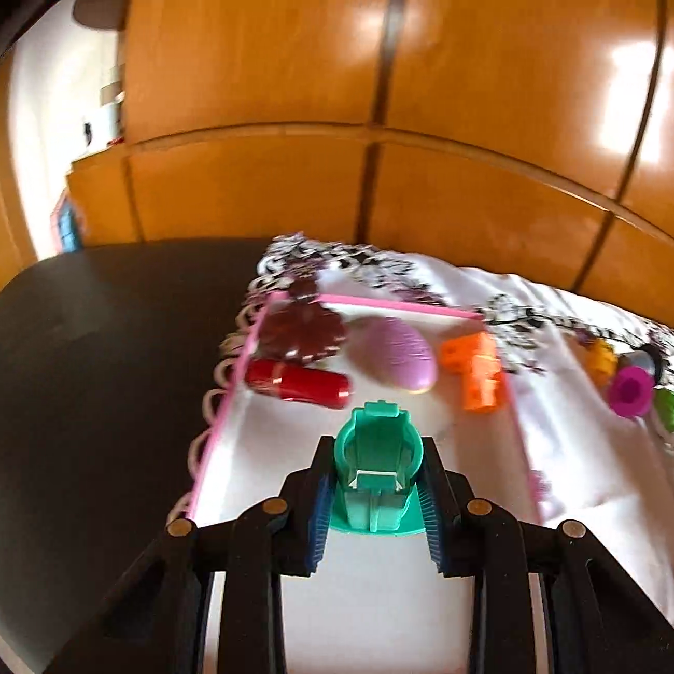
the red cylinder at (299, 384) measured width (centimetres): 2.4
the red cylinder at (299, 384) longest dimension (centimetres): 7.3
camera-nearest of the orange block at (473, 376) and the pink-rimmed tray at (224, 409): pink-rimmed tray
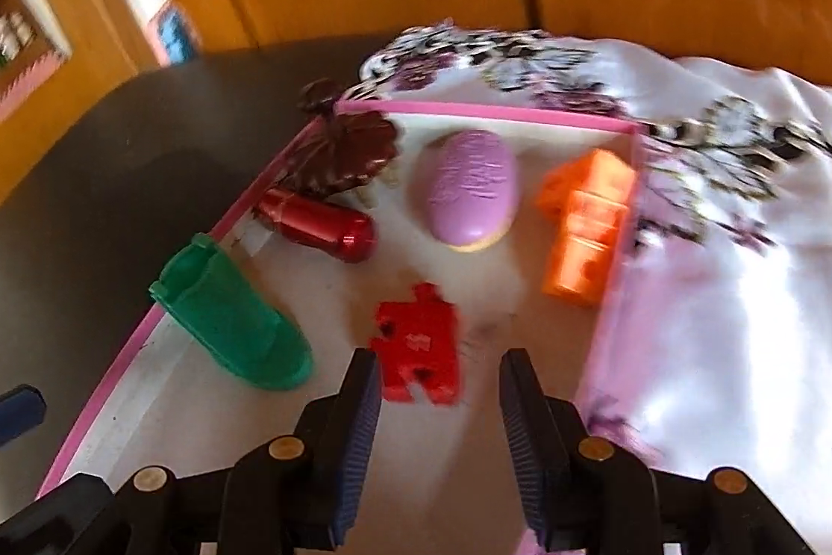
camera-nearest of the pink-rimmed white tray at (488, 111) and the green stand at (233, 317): green stand
